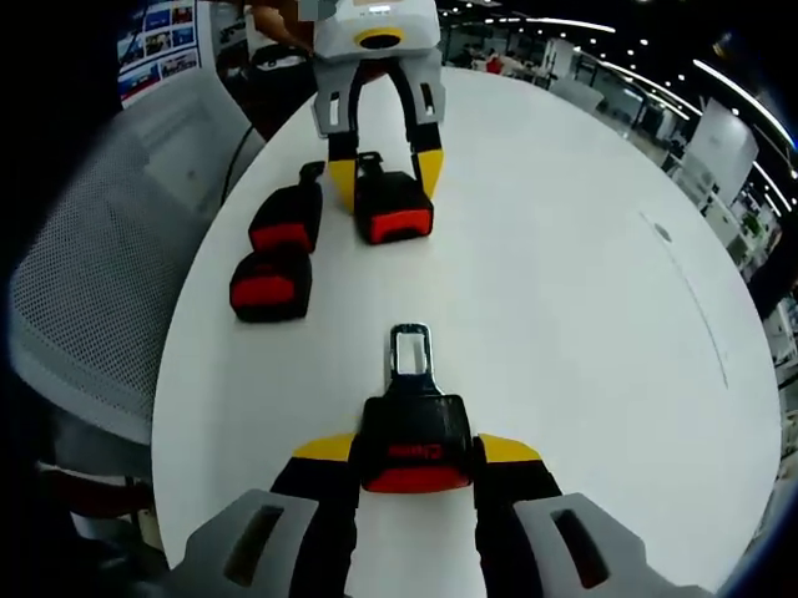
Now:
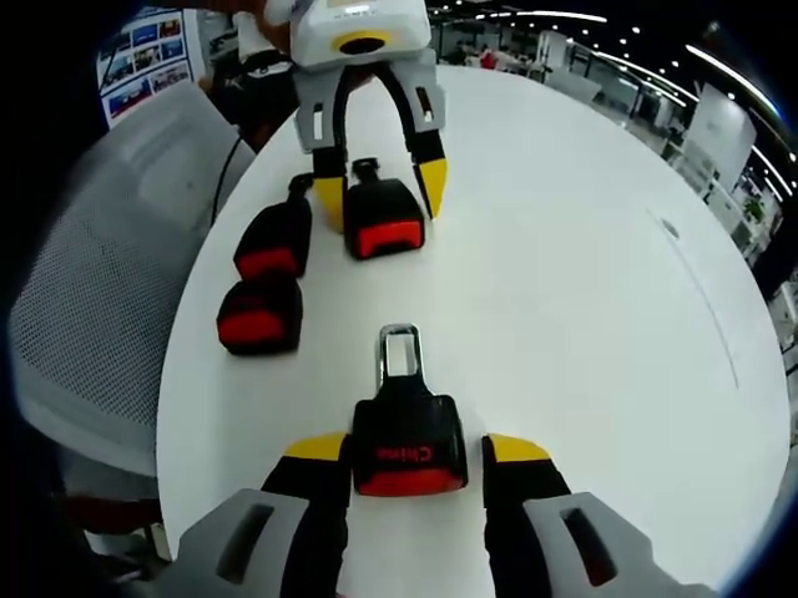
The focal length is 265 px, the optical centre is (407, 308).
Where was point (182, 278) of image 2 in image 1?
[189, 254]
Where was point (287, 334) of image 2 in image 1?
[298, 300]
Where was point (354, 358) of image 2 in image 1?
[360, 328]
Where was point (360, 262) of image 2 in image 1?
[370, 246]
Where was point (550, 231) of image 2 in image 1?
[546, 227]
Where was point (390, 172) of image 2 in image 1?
[394, 165]
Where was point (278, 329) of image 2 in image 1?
[291, 293]
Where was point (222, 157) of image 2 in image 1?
[235, 141]
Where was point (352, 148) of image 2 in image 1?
[362, 137]
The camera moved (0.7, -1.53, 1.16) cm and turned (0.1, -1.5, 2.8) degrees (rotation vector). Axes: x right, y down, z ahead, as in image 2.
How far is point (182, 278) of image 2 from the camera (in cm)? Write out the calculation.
Same point in image 1: (189, 254)
Lens distortion: too large to triangulate
Depth ≈ 21.3 cm
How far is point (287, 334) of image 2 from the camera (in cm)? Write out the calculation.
Same point in image 1: (298, 300)
Lens distortion: too large to triangulate
Depth ≈ 14.2 cm
